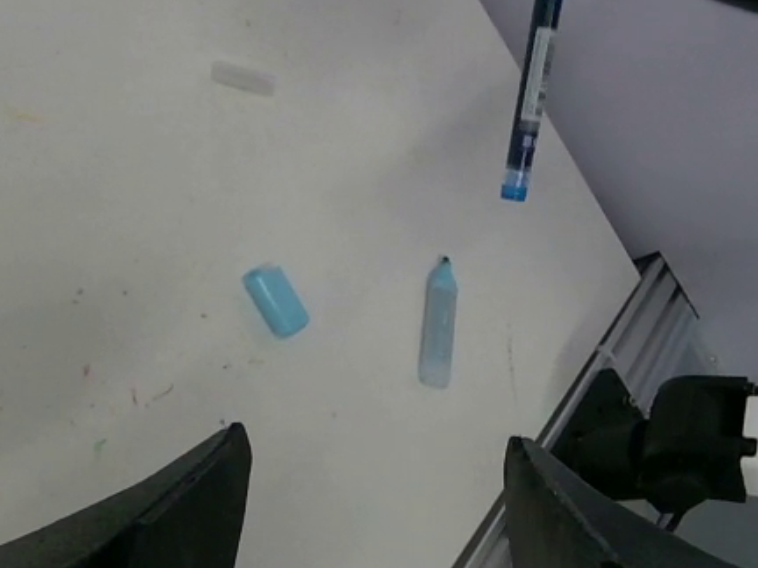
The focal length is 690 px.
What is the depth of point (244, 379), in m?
0.404
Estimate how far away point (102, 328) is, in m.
0.358
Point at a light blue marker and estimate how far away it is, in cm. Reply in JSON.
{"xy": [439, 323], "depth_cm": 51.5}
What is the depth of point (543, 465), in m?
0.123
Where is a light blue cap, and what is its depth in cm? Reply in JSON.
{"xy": [276, 300], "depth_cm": 41.2}
